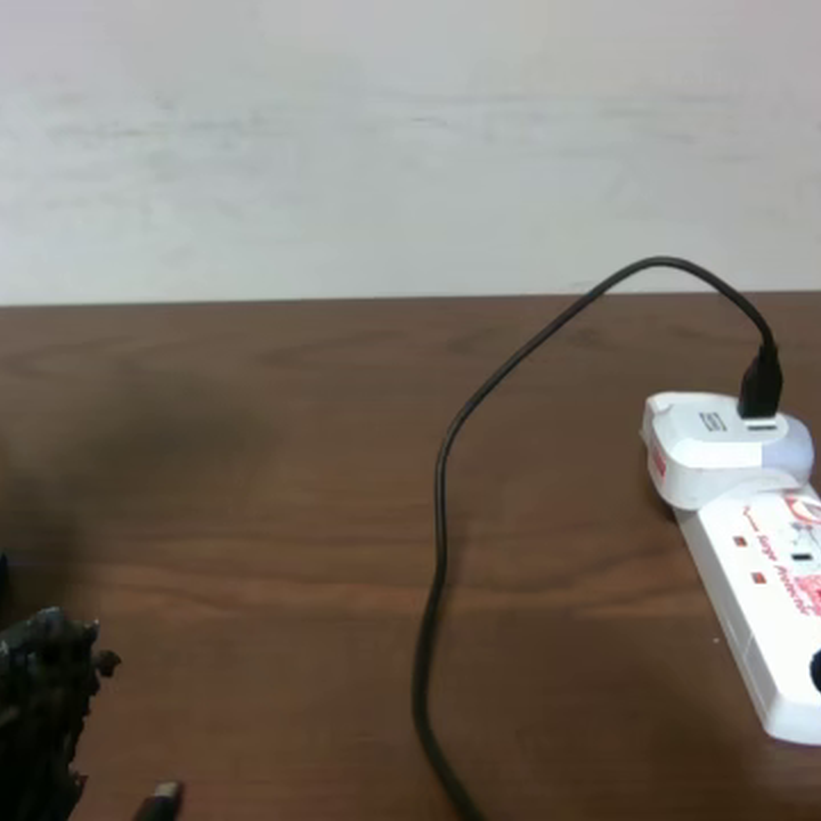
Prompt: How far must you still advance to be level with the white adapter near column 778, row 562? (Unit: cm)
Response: About 17.5 cm

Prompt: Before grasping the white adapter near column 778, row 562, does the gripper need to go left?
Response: No

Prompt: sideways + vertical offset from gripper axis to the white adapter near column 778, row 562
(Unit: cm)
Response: 13.6 cm to the right and 11.0 cm down

